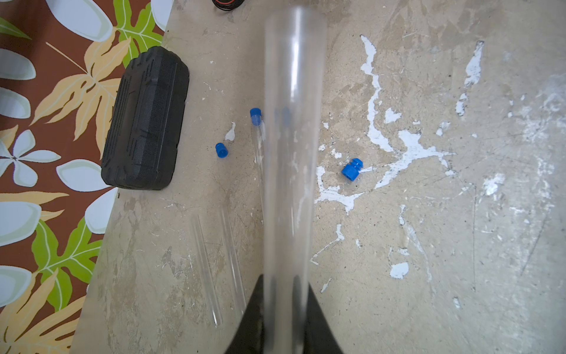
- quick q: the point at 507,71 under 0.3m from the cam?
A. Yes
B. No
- A
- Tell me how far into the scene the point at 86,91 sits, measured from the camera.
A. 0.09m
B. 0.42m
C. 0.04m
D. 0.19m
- B
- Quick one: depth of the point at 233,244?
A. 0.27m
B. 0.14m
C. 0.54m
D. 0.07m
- A
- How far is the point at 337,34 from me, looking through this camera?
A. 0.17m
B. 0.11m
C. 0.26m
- C
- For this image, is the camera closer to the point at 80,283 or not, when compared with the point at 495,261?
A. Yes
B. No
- B
